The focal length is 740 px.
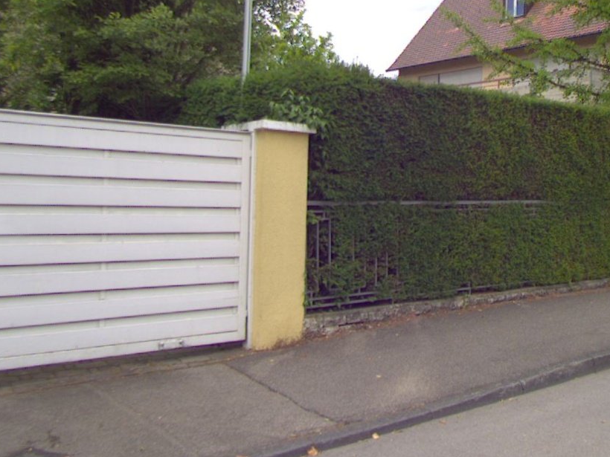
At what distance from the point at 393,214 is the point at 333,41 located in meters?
23.3

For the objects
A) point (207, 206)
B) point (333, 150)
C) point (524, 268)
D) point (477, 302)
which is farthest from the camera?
point (524, 268)

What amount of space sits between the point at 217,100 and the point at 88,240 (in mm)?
2567

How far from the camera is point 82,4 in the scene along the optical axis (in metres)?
8.94

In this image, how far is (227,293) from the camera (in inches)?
262

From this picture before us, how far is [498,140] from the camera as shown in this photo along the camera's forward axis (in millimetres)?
8359

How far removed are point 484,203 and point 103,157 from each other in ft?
14.7

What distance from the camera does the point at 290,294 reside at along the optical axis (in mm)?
6847

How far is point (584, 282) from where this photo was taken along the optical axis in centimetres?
957

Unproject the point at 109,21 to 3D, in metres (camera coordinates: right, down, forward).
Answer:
(-2.18, -2.24, 8.39)

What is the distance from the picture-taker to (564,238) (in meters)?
9.35

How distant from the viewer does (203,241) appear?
6.47 m

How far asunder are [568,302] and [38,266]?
19.1 ft

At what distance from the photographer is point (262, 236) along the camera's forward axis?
669cm

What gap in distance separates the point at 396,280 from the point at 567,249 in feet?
9.88

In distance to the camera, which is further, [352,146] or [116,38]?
[116,38]

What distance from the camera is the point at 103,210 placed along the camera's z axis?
234 inches

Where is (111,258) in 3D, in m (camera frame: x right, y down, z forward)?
(-1.52, 0.23, 6.02)

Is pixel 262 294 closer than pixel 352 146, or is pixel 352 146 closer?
pixel 262 294

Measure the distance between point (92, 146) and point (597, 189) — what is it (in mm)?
6785

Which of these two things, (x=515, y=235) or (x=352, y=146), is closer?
(x=352, y=146)

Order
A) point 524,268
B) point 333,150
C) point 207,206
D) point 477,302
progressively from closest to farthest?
point 207,206, point 333,150, point 477,302, point 524,268

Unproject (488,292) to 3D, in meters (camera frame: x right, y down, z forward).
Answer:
(2.14, 0.72, 8.48)
